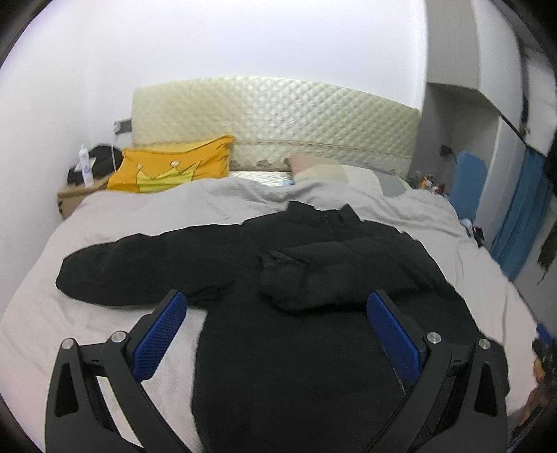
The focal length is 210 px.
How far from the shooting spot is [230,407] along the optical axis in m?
0.188

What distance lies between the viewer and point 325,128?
40.11 inches

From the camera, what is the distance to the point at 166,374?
0.249 metres

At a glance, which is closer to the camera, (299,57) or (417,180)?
(299,57)

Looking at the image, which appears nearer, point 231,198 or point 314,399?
point 314,399

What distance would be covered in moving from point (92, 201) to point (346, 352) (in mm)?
957

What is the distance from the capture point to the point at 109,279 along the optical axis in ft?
1.076

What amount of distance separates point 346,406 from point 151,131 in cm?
129.1

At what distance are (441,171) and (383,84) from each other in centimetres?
79.4

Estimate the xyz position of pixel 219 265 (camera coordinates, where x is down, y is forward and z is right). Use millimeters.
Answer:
(68, 398, -109)

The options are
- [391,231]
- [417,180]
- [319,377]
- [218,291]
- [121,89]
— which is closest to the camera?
[319,377]

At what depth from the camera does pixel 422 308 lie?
1.125 feet

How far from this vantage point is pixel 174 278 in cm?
35.9

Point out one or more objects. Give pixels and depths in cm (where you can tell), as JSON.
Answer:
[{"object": "bed", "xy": [41, 313]}, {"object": "black jacket", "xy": [296, 349], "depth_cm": 27.7}, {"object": "yellow pillow", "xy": [170, 169], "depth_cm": 84.0}, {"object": "cream headboard", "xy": [278, 118], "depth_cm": 98.6}]

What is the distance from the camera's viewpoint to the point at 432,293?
1.260 ft

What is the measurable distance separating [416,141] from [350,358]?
1.381 metres

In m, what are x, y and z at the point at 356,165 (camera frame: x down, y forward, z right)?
(-0.326, 0.998, 0.411)

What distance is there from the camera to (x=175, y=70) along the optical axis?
32.50 inches
